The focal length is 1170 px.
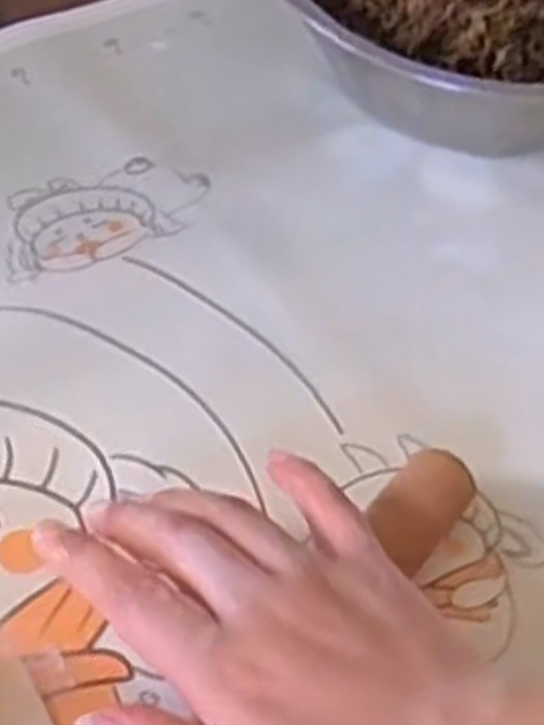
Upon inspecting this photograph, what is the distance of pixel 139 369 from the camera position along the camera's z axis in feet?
1.431

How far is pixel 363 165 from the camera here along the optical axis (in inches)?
20.27

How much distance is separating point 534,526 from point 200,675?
0.485 feet

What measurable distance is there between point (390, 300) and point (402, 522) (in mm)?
117

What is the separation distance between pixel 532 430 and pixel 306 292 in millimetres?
105

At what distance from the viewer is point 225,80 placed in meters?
0.548

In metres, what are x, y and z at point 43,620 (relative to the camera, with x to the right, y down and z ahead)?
(-0.072, 0.082, 0.370)

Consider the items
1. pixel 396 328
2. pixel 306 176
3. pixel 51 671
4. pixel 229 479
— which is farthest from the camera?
pixel 306 176

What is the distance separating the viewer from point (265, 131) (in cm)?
52.3

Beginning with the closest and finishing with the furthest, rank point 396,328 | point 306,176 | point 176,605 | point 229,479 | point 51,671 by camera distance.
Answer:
point 176,605
point 51,671
point 229,479
point 396,328
point 306,176

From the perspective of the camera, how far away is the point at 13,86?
1.784 ft

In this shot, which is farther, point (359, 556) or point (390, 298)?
point (390, 298)

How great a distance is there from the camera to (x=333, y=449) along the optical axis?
42.0 centimetres

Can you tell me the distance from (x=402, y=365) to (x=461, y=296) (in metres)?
0.045

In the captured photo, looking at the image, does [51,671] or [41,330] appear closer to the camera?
[51,671]

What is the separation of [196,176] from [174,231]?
3.8 centimetres

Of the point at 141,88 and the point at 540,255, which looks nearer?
the point at 540,255

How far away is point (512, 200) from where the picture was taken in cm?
50.9

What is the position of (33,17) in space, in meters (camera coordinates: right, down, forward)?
(-0.115, -0.166, 0.570)

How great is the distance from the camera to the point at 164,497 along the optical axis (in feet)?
1.180

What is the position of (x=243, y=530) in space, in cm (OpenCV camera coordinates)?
(-0.8, 4.9, 33.7)

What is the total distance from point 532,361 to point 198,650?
20.1 cm

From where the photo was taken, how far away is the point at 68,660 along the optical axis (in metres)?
0.362
